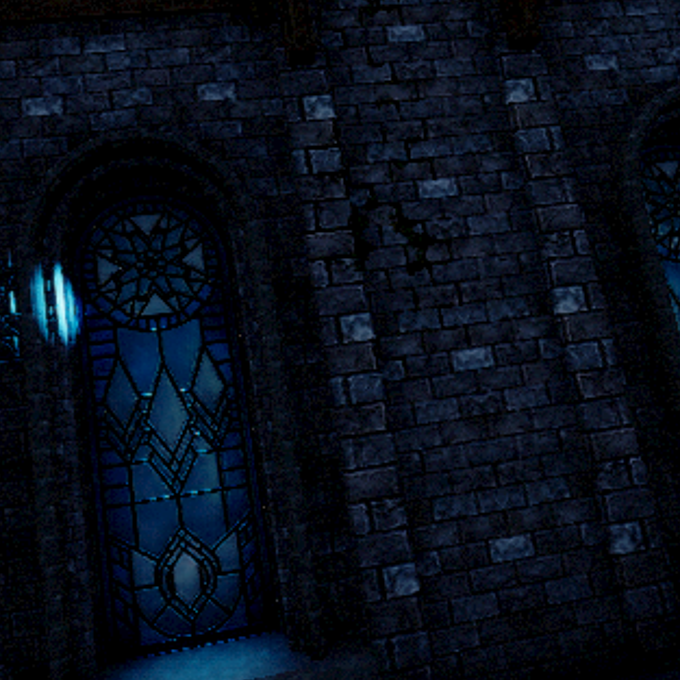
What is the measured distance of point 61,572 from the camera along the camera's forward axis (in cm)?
477

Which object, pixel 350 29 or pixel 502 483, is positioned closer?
pixel 502 483

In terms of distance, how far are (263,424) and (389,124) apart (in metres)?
2.82

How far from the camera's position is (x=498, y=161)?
6.15 meters

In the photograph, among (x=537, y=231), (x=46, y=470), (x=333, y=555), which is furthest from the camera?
(x=537, y=231)

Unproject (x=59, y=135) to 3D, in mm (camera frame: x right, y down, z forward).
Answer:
(-2304, -1676, 5559)

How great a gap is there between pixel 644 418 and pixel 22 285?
5033 millimetres

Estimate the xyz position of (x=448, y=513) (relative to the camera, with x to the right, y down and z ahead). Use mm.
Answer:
(830, 1344, 5469)

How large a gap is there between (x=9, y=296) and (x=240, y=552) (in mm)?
2696

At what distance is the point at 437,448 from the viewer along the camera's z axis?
5559 millimetres

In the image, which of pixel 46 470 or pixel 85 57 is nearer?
pixel 46 470

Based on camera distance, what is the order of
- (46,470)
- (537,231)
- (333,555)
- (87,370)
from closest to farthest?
1. (46,470)
2. (333,555)
3. (87,370)
4. (537,231)

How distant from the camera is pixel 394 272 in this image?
5.79 m

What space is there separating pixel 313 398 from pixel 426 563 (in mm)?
1519

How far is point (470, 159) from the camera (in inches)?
241

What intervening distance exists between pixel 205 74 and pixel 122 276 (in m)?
1.87

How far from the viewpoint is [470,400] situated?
5679 millimetres

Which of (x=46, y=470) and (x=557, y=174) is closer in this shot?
(x=46, y=470)

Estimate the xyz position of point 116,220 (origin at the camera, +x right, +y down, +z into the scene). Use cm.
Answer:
(-194, -104, 590)

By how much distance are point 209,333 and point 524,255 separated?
277 centimetres

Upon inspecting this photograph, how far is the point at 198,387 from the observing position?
18.8 feet

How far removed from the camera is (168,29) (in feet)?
19.4

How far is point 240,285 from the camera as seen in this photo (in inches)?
217
